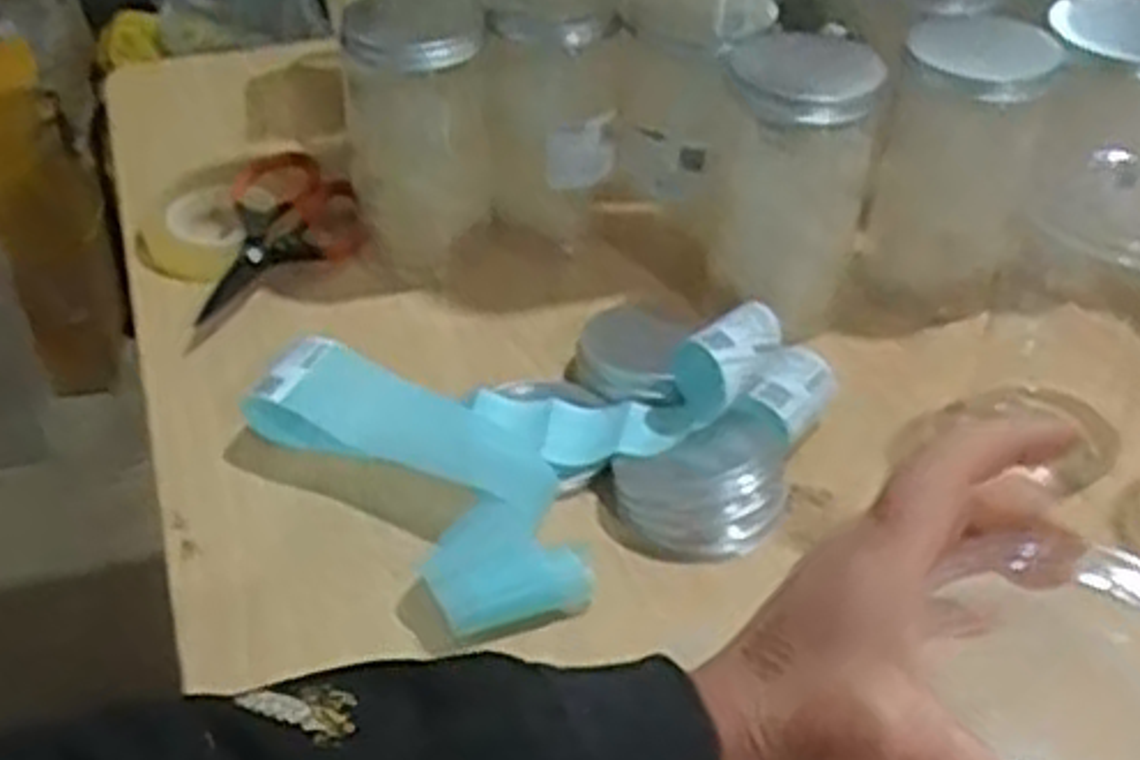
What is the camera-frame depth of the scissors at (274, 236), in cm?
98.4
